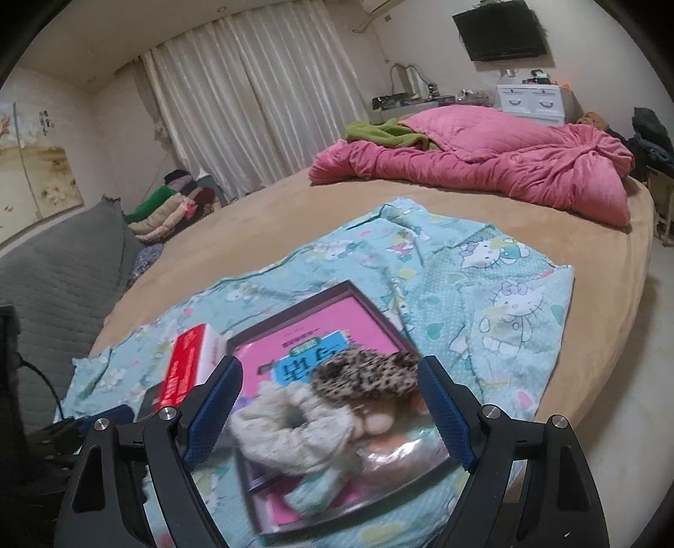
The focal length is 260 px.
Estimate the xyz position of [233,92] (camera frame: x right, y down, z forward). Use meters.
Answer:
(-1.051, -2.079, 2.040)

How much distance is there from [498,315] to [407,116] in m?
1.21

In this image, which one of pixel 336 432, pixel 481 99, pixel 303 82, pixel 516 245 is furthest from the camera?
pixel 303 82

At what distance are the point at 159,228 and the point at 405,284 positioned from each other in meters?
1.90

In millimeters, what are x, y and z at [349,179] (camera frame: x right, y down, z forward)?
(73, -466, 1048)

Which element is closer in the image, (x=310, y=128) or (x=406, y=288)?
(x=406, y=288)

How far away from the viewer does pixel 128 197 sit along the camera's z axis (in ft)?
6.66

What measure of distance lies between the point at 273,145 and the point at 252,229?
6.814 feet

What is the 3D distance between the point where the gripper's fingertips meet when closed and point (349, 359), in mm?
107

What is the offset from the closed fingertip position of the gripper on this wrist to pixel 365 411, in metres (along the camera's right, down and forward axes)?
(0.026, 0.066, 0.070)

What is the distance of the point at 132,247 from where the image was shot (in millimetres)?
1398

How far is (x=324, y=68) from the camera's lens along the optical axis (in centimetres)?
222.8

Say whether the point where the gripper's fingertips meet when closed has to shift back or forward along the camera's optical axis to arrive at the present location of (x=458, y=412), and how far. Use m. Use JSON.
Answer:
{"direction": "back", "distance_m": 0.056}

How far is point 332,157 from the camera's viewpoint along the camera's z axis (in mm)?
1030

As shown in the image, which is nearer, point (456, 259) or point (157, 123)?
point (456, 259)

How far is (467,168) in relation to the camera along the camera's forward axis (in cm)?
57.4

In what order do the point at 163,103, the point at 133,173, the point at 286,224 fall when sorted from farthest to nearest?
the point at 133,173
the point at 163,103
the point at 286,224

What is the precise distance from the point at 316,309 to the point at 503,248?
33.7cm

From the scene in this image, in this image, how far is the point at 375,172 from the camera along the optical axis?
0.91 metres

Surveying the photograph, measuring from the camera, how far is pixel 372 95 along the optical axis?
8.483 ft

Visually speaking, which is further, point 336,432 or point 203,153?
point 203,153

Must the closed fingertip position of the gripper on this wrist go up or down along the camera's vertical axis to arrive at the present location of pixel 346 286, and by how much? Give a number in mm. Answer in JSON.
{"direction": "up", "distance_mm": 41}

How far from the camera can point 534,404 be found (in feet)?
0.60

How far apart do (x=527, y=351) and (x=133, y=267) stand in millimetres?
1843

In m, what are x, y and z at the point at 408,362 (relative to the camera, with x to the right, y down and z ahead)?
(0.070, 0.068, 0.224)

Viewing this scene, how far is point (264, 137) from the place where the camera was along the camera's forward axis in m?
2.42

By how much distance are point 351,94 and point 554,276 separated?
323.2 cm
